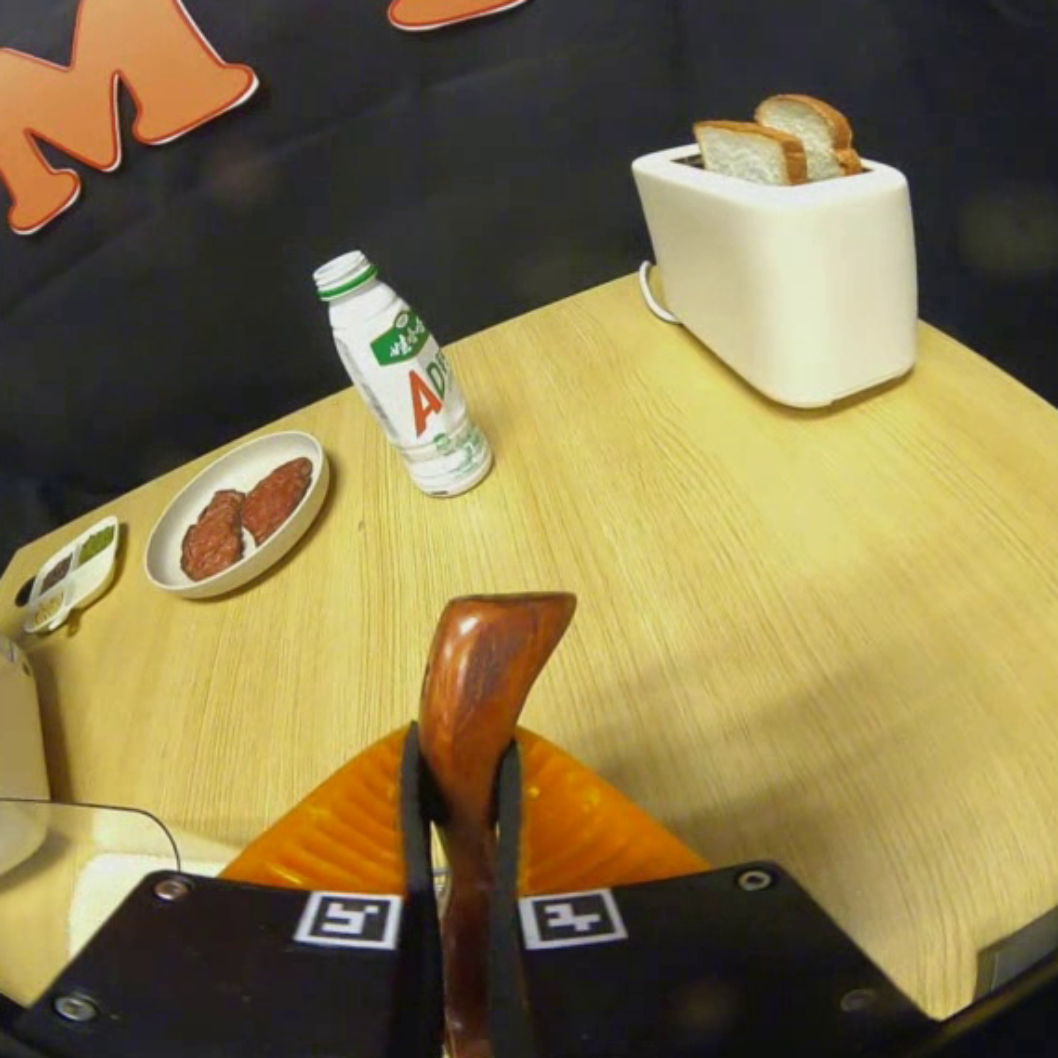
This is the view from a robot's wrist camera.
**Moving the plate seen at (264, 452) so it sits at the bottle: farther from the camera, or closer to the camera?**
closer

**Considering only width, is the bottle narrow enough to pass between fingers opened to 0.04 meters? Return a boolean.**
false

**Picture the camera frozen in place: which way must the plate seen at (264, 452) move to reach the horizontal centre of the image?**
right

